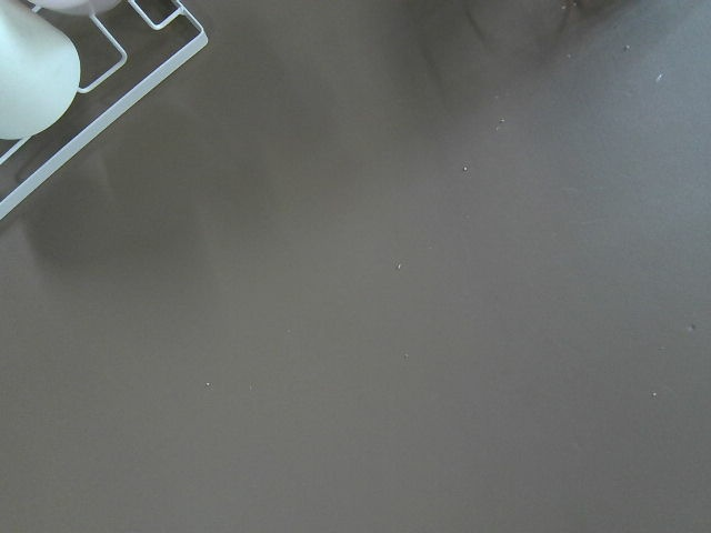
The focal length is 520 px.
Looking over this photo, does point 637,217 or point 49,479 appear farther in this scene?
point 637,217

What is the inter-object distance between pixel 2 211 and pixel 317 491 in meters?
0.302

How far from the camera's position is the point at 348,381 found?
1.219 feet

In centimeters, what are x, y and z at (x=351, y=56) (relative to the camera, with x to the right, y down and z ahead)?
(-0.3, -16.4, 39.7)

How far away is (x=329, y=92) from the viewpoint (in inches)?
15.48

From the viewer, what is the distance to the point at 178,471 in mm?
361

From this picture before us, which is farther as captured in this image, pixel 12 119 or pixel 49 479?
pixel 49 479

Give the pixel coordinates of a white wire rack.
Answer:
(123,71)

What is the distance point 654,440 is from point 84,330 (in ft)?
1.375

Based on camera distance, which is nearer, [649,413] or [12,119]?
[12,119]

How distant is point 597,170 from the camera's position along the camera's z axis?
0.394 metres

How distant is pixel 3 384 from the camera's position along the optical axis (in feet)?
1.190

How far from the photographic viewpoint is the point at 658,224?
0.392 meters

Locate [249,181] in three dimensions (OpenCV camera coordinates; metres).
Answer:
(-0.079, -0.065, 0.384)

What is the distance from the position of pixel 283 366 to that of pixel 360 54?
243mm

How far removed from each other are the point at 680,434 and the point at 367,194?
0.950 feet

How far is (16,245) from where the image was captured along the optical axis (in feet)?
1.224

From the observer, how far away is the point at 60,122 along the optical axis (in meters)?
0.381
